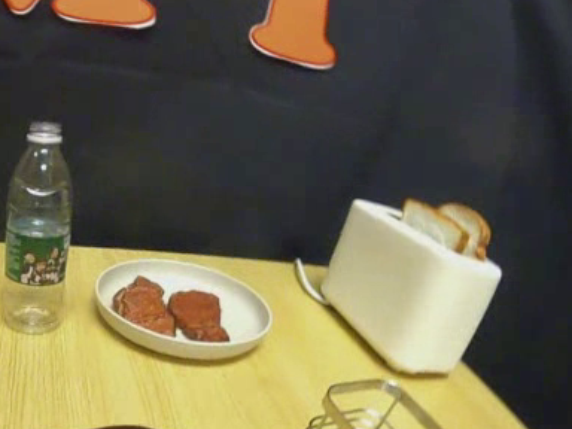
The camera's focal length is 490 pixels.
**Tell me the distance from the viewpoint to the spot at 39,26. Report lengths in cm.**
59.7 centimetres

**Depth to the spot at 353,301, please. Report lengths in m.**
0.635 metres

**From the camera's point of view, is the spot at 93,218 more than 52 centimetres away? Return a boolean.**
true

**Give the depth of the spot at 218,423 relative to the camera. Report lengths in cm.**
37.1 centimetres

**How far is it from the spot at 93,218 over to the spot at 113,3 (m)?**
0.398 metres

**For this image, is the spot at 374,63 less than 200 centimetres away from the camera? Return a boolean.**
true

